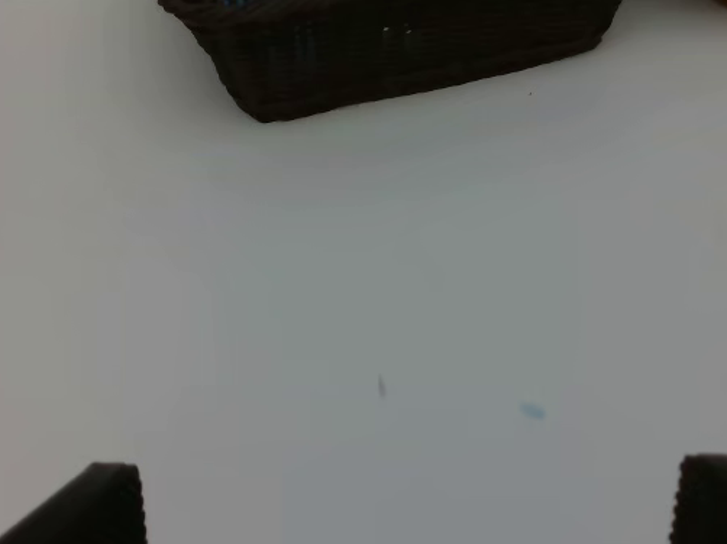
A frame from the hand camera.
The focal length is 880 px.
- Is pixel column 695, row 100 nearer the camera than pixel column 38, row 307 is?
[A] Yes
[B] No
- B
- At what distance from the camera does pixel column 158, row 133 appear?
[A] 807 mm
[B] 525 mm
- B
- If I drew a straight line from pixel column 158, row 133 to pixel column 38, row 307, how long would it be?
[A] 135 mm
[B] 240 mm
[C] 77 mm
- A
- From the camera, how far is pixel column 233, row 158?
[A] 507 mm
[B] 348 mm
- A
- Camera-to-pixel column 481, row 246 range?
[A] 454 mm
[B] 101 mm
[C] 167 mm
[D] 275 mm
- A
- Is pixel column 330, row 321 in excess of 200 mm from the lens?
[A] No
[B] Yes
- B
